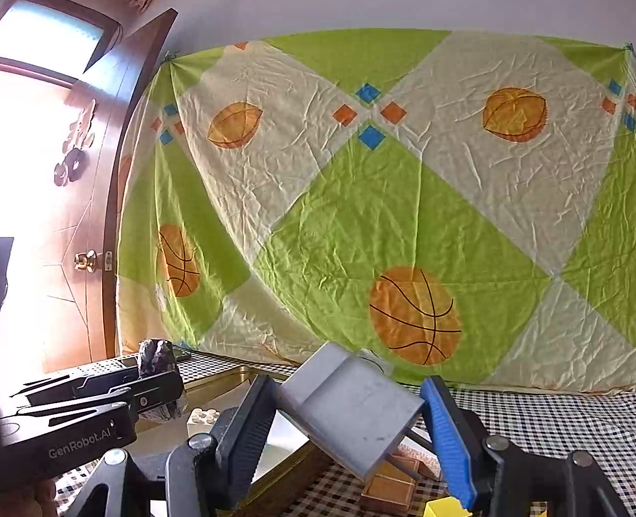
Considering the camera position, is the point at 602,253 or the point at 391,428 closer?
the point at 391,428

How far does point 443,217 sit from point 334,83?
13.42 inches

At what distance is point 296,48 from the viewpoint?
1.911 ft

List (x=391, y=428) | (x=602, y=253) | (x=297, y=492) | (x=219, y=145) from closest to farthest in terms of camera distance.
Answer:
(x=391, y=428) < (x=297, y=492) < (x=602, y=253) < (x=219, y=145)

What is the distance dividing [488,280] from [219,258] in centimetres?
50.9

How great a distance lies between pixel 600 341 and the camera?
0.343 m

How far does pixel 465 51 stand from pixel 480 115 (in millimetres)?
162

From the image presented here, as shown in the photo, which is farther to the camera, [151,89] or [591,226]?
[151,89]

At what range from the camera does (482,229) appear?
0.439m

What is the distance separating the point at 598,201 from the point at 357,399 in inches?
22.01

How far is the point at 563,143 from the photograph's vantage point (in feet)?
1.288

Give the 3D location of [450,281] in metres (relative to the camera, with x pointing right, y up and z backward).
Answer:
(0.207, -0.032, -0.451)

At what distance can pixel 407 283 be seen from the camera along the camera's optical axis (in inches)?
18.70

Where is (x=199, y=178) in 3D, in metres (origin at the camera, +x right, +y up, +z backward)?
(-0.274, 0.191, -0.662)

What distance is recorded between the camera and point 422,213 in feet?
1.552

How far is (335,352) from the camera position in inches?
4.60

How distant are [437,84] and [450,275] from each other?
355mm

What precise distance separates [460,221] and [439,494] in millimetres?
389

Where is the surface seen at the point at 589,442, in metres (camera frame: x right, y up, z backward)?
(0.340, -0.219, -0.218)

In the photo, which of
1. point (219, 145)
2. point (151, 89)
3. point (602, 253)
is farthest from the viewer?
point (151, 89)

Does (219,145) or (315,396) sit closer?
(315,396)

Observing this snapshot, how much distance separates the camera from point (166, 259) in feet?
2.118

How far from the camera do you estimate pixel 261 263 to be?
0.577 metres
